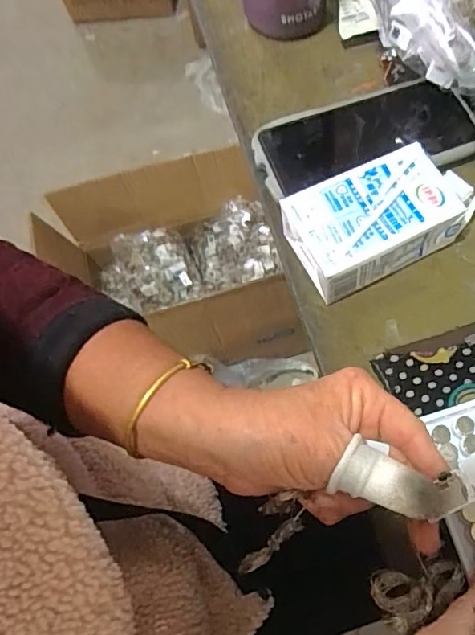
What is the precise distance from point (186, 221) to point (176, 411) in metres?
0.813

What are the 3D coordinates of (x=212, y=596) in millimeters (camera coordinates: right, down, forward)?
(-12, 204, 372)

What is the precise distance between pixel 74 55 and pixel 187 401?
1.545 m

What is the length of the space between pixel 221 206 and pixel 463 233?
2.321 ft

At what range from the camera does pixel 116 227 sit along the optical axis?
3.443 feet

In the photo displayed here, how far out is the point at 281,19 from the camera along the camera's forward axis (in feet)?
1.418

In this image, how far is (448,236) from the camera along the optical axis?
1.086 feet

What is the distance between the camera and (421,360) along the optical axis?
307 millimetres

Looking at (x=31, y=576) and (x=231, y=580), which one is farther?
(x=231, y=580)

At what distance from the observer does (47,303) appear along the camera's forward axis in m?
0.324

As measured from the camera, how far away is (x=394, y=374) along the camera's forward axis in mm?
307

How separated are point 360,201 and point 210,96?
1.157 m

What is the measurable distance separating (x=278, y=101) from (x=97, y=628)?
1.214 ft

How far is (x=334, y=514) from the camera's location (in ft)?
0.864

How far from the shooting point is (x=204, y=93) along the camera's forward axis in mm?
1371

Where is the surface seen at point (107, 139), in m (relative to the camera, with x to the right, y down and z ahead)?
(-0.292, -0.442, 1.431)

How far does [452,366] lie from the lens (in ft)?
0.994

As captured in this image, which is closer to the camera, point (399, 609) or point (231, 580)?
point (399, 609)

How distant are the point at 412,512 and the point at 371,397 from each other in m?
0.061

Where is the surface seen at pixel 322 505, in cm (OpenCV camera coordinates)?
(4.9, 10.0, 25.8)
